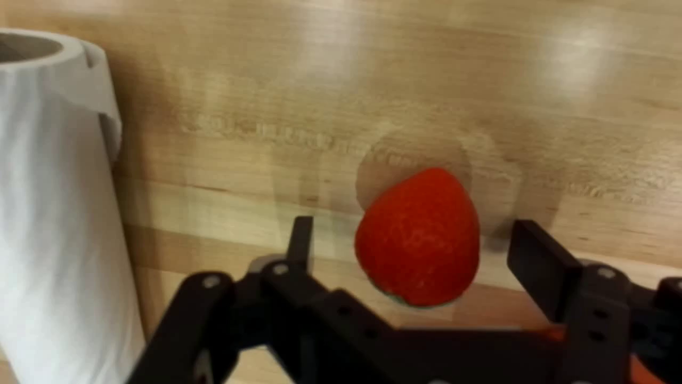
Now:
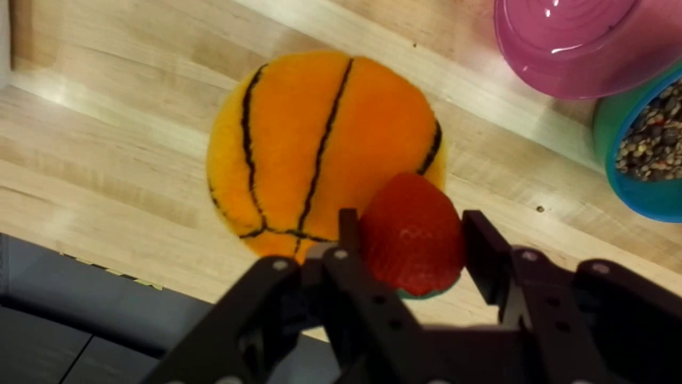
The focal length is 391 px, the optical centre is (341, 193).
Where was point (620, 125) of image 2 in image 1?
out of view
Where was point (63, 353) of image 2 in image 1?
out of view
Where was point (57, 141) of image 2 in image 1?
out of view
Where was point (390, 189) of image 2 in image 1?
moved
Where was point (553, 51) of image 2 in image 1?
out of view
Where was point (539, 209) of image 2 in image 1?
out of view
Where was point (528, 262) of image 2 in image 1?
on the gripper
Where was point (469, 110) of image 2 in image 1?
out of view
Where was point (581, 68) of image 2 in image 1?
out of view
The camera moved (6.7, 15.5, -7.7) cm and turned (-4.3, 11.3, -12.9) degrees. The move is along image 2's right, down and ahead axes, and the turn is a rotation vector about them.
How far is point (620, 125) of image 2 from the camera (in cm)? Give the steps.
Same point in image 1: out of view, so can't triangulate
Estimated depth: about 24.0 cm
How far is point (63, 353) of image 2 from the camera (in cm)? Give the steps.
Same point in image 1: out of view, so can't triangulate
Estimated depth: about 194.5 cm
